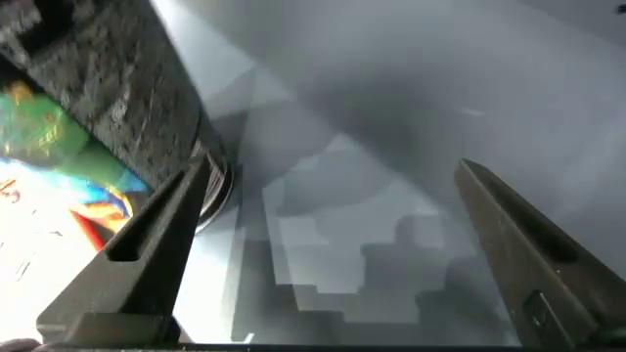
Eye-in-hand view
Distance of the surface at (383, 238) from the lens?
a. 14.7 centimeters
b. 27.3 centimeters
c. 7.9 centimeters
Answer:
a. 14.7 centimeters
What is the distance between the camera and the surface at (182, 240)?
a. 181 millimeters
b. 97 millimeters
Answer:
b. 97 millimeters
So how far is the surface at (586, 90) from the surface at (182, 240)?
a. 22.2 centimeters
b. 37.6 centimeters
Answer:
a. 22.2 centimeters
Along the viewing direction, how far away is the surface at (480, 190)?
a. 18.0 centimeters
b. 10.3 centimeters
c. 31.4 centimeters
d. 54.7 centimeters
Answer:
b. 10.3 centimeters
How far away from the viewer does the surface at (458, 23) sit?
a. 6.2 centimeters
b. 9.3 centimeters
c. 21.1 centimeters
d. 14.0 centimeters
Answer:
c. 21.1 centimeters
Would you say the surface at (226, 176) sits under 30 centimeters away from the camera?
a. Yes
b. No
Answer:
a. Yes
